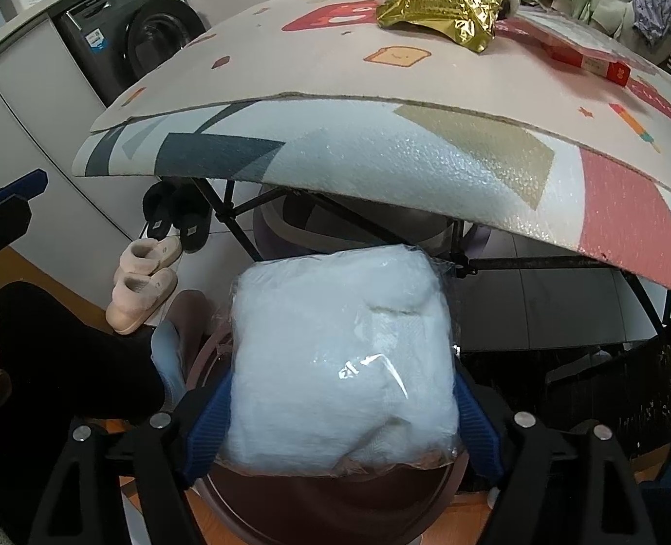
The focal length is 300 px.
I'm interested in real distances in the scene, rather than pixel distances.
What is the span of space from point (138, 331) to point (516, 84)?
0.923 meters

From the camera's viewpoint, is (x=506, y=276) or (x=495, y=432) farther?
(x=506, y=276)

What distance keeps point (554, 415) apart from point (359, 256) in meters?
0.600

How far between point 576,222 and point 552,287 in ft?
1.965

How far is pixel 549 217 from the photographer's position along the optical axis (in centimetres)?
10.3

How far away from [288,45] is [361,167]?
21.6 centimetres

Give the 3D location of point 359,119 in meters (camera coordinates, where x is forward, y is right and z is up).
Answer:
(0.144, 0.012, 0.081)

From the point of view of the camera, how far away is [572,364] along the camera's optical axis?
0.467m

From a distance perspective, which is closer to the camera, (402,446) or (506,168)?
(402,446)

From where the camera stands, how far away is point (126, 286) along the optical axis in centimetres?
68.7

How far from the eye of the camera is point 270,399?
0.090 m

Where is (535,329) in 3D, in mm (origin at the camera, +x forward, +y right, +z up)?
(522, 420, -117)

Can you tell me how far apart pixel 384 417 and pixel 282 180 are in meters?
0.120

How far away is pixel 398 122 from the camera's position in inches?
5.38

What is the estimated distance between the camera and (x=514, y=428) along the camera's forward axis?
0.209ft

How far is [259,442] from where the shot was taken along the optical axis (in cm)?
8.4

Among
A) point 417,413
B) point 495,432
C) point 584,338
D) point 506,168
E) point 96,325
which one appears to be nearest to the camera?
point 495,432

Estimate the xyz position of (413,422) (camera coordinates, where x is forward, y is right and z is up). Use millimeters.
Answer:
(84, 25, -47)

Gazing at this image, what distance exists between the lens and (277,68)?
7.90 inches

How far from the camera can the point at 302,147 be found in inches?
5.76

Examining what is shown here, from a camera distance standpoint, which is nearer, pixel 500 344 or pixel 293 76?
pixel 293 76

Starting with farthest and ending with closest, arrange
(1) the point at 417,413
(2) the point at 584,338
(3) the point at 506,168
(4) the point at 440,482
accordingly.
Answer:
(2) the point at 584,338 > (4) the point at 440,482 > (3) the point at 506,168 > (1) the point at 417,413
